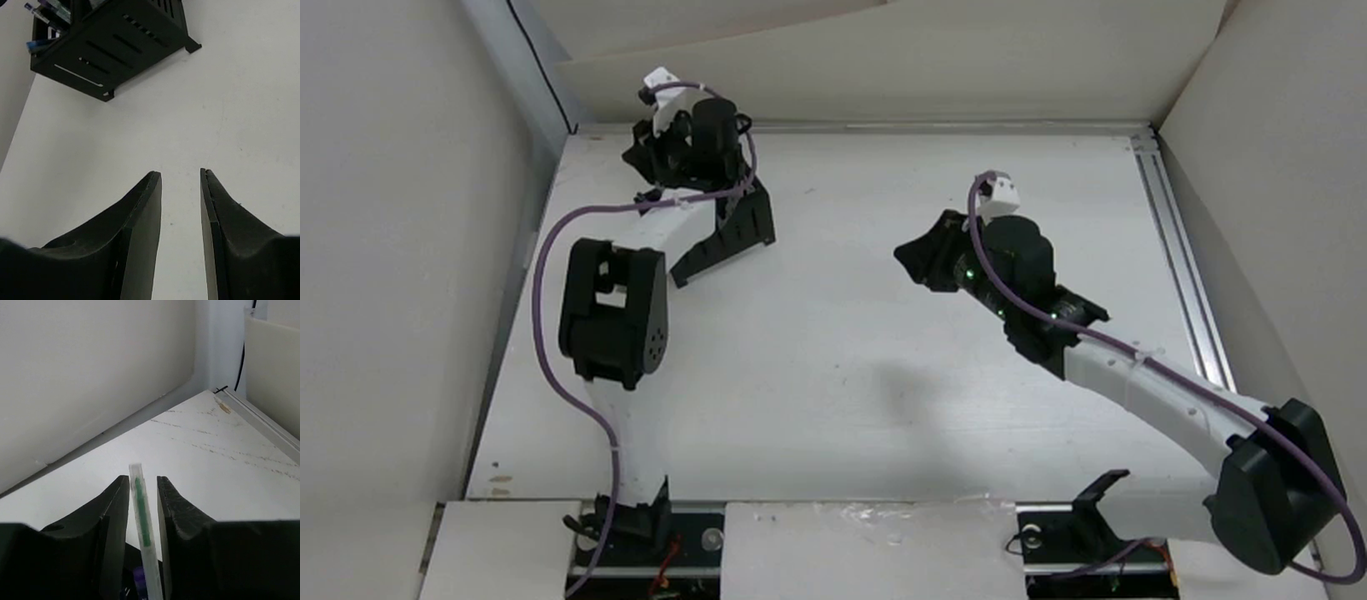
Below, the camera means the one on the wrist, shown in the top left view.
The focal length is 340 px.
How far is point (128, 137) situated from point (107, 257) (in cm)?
42.6

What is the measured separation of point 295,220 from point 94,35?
30.2 centimetres

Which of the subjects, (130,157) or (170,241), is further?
(130,157)

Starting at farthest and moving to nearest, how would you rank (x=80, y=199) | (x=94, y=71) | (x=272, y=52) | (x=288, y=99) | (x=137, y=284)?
(x=80, y=199)
(x=94, y=71)
(x=272, y=52)
(x=288, y=99)
(x=137, y=284)

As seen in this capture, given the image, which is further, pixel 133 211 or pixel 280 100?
pixel 280 100

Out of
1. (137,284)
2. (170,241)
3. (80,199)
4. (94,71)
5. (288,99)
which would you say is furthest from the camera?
(80,199)

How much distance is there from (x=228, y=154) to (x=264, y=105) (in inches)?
2.67

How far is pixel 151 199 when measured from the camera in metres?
0.124

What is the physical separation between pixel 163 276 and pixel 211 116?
19.5 centimetres

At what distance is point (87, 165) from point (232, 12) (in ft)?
1.015

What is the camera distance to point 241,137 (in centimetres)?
36.7

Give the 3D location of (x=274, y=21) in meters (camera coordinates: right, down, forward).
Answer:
(0.145, -0.151, 0.371)

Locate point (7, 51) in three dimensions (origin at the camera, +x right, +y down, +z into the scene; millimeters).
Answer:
(-300, -211, 747)

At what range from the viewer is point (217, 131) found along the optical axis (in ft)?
1.280

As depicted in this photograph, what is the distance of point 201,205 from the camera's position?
13.1 centimetres

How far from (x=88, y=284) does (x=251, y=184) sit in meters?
0.314

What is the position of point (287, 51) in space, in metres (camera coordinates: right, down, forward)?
(0.151, -0.109, 0.351)

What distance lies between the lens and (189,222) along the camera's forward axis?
0.389 metres

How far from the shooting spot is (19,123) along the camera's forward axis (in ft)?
2.368

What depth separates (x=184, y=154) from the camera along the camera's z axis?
416mm

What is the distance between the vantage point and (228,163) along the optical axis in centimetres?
37.1

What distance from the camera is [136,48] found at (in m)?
0.429

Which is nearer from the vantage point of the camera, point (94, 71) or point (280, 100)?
point (280, 100)
